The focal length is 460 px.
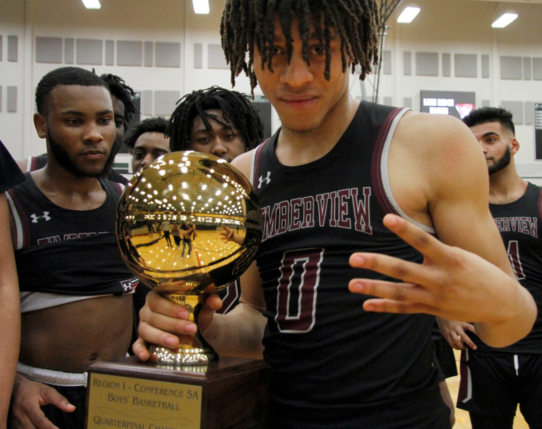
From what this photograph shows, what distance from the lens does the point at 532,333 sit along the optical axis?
240cm

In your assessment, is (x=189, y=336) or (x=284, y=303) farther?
(x=284, y=303)

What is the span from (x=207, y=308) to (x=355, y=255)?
0.44 m

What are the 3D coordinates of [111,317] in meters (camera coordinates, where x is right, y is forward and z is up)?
(-0.53, 1.52, -0.34)

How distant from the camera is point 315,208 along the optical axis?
975 mm

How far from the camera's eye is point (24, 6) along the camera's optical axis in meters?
7.62

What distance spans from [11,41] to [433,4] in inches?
293

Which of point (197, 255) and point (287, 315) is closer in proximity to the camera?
point (197, 255)

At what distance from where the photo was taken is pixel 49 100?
1584 mm

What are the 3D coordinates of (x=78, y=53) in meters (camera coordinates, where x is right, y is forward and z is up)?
(-3.28, 7.77, 2.74)

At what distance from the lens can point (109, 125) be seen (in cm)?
163

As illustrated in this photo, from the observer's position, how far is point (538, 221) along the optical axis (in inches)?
99.9

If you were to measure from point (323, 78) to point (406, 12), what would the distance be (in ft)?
25.6

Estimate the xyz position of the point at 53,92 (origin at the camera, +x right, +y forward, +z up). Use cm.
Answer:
(-76, 159, 42)

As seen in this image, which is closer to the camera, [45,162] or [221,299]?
[221,299]

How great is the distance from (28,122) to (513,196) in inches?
294

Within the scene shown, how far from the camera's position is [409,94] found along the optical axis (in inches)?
332

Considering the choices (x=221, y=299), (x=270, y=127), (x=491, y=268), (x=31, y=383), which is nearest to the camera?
(x=491, y=268)

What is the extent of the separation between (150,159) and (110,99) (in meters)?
1.28

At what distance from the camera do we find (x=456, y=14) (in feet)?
27.7

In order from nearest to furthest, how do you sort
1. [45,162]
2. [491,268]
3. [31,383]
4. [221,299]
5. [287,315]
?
[491,268] < [287,315] < [31,383] < [221,299] < [45,162]

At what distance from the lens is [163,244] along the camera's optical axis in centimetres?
77

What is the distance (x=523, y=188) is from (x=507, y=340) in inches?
89.2
